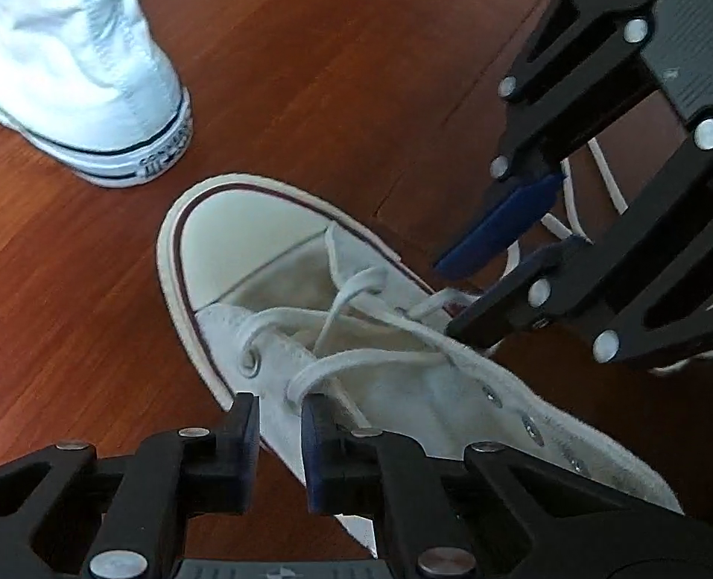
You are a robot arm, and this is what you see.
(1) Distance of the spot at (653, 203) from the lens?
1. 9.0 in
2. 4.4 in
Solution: 2.
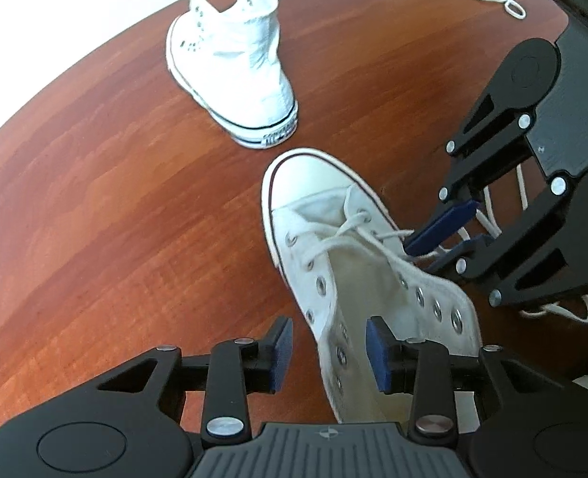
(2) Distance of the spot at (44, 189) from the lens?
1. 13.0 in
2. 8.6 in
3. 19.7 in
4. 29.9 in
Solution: 1.
